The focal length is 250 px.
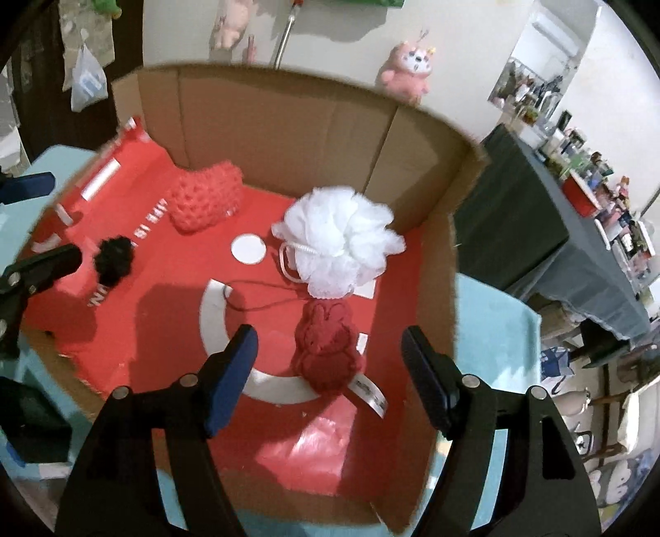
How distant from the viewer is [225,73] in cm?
16.3

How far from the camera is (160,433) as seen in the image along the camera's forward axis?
11.6cm

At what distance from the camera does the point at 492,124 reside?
766 millimetres

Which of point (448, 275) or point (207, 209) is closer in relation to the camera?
point (448, 275)

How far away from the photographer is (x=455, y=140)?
164 millimetres

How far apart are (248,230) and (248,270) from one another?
44 mm

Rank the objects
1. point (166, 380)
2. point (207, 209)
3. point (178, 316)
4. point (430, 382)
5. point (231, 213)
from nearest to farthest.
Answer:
point (430, 382), point (166, 380), point (178, 316), point (207, 209), point (231, 213)

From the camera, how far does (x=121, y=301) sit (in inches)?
6.42

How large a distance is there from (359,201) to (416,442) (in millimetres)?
170

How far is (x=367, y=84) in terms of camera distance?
818 mm

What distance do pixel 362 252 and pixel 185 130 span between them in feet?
0.745

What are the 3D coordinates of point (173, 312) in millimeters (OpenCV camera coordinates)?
(-122, 39, 172)

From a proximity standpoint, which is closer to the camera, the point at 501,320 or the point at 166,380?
the point at 166,380

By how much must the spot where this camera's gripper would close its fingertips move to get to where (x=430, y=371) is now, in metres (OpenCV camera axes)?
(0.034, 0.001, -0.053)

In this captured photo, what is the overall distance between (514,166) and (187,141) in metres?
0.872

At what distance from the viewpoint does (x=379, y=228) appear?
19.1cm

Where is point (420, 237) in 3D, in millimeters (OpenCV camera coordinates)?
(89, -25, 232)

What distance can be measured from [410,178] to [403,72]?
0.776m

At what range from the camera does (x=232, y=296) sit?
0.193 meters

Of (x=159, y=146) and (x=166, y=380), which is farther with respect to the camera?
(x=159, y=146)

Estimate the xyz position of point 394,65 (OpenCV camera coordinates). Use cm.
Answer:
(23.7, -70.0, 67.5)

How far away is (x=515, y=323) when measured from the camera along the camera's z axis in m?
0.243

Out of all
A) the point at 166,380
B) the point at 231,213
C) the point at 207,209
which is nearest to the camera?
the point at 166,380

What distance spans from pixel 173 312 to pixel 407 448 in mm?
192

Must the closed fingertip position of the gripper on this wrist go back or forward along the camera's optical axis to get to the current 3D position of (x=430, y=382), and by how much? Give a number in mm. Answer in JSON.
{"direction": "back", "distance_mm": 54}

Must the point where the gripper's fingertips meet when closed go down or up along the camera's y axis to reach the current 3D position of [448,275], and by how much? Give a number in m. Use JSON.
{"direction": "up", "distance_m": 0.028}

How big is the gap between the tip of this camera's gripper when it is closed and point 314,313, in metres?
0.052
